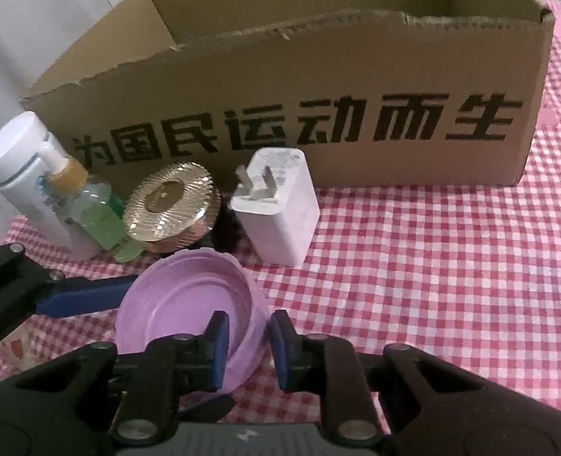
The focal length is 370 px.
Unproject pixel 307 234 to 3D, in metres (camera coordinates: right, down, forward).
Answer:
(0.015, 0.004, 0.208)

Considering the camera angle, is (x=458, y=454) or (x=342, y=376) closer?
(x=458, y=454)

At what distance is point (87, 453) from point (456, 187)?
0.22 m

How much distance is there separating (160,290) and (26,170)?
12.1 centimetres

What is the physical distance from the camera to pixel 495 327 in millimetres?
157

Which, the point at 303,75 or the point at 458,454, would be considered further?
the point at 303,75

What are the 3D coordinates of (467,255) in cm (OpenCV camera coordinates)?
(10.0, 1.4, 18.2)

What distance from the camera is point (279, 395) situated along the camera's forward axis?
0.540 feet

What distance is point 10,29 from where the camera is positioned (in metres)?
0.94

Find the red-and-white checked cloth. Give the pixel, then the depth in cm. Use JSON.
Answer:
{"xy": [468, 277], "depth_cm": 17.5}

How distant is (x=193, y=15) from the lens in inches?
14.06

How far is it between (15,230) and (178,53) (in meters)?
0.28

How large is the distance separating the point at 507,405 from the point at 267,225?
0.14m

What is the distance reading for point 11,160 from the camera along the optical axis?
17.8cm

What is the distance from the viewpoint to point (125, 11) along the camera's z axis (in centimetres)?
30.6

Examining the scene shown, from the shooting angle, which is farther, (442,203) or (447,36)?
(442,203)

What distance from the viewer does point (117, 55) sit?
0.985 feet

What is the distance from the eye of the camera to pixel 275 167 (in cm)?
18.9
